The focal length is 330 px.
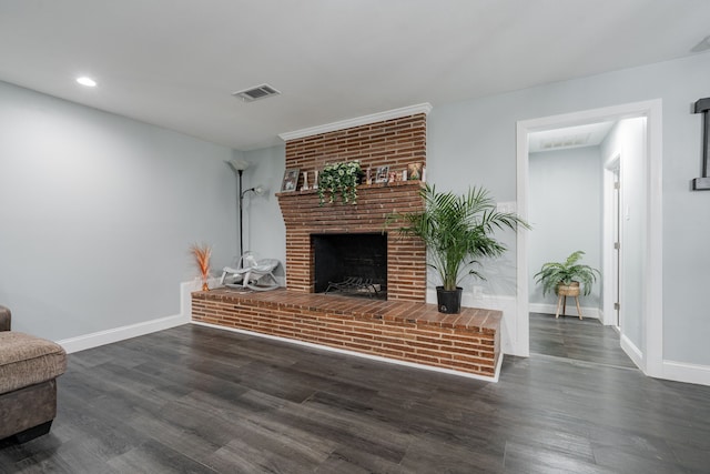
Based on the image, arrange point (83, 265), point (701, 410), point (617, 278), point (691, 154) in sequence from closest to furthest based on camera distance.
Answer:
point (701, 410) < point (691, 154) < point (83, 265) < point (617, 278)

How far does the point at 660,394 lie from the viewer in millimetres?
2328

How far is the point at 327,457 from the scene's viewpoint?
5.51 feet

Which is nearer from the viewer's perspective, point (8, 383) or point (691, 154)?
point (8, 383)

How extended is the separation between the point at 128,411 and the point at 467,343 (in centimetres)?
247

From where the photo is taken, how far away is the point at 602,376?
264 cm

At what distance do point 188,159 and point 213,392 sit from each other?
3.21 meters

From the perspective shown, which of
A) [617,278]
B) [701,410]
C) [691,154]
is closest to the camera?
[701,410]

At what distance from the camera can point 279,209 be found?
4.90 m

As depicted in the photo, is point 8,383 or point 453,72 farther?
point 453,72

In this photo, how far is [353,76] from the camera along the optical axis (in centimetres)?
282

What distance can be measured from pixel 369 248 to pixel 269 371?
203 centimetres

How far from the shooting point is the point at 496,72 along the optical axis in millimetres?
2775

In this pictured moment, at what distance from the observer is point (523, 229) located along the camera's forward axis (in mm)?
3092

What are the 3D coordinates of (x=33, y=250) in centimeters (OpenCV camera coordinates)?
(-296, 12, 301)

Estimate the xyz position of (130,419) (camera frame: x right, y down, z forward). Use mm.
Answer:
(-1411, 1143, 2053)

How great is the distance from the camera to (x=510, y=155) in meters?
3.17

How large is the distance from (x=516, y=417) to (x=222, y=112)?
3.84 m

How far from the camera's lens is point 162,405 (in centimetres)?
221

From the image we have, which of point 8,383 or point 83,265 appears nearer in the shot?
point 8,383

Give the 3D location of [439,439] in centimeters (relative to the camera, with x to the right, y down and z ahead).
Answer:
(47, 113, 183)

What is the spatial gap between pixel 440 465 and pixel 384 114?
3.23m

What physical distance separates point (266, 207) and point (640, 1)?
4.43 metres
